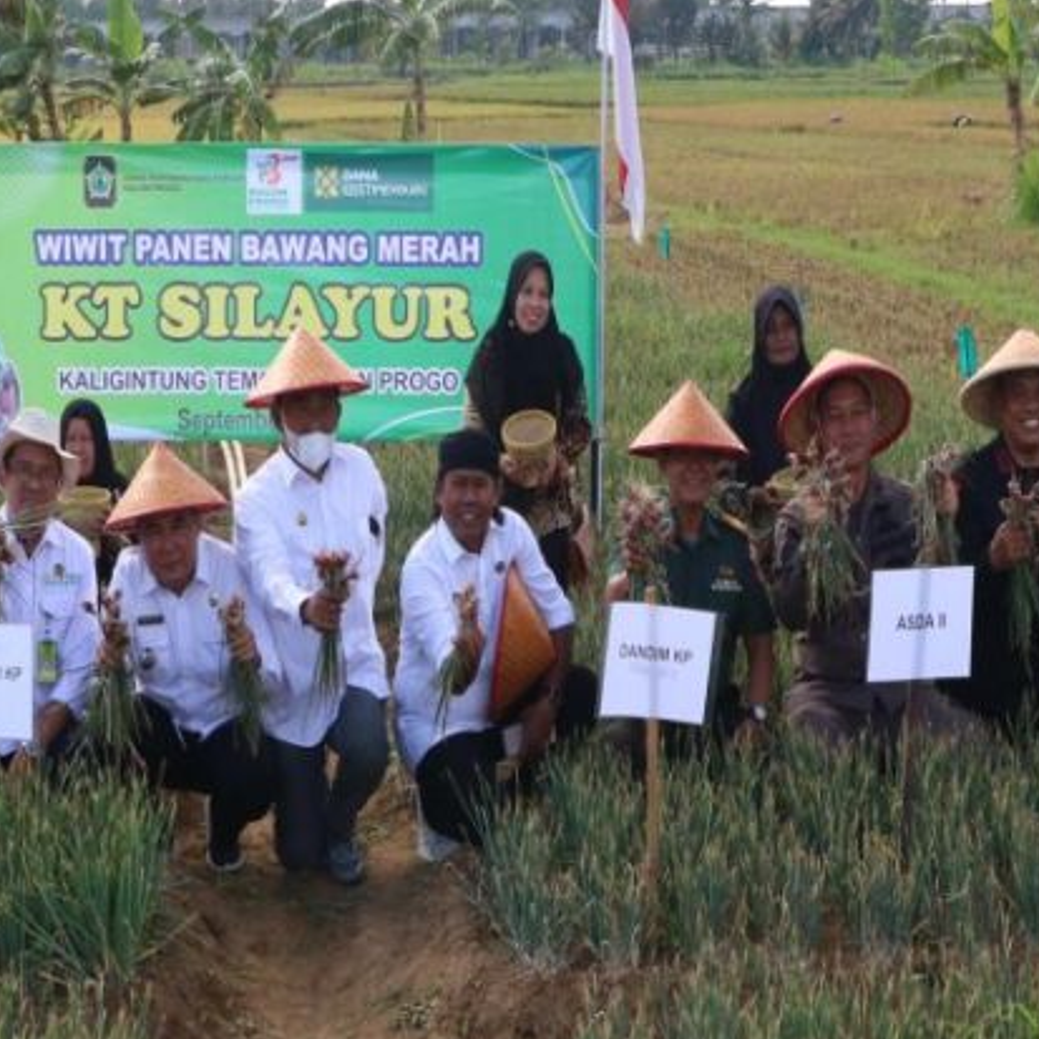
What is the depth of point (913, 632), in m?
5.86
